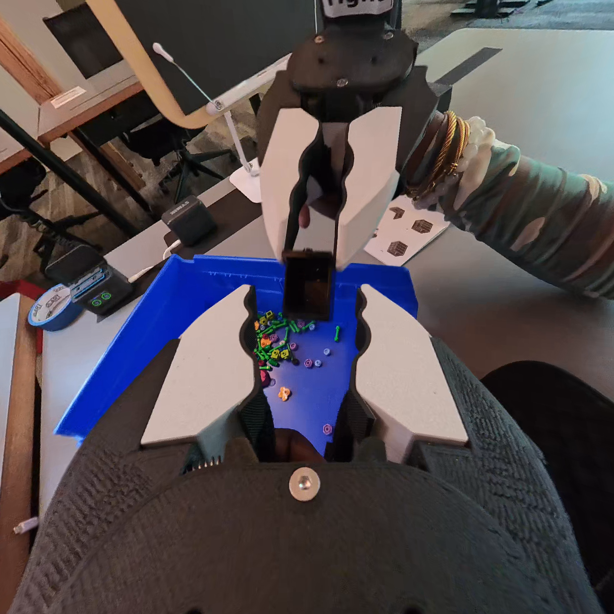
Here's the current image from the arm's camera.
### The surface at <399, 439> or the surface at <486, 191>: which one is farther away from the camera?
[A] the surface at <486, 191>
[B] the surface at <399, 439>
A

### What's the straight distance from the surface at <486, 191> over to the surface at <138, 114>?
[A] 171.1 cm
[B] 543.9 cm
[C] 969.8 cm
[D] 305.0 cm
A

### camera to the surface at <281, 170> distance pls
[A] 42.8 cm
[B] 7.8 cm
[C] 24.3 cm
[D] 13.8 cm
D

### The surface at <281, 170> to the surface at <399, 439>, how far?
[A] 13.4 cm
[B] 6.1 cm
A

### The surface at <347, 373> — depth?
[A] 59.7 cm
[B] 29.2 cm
B

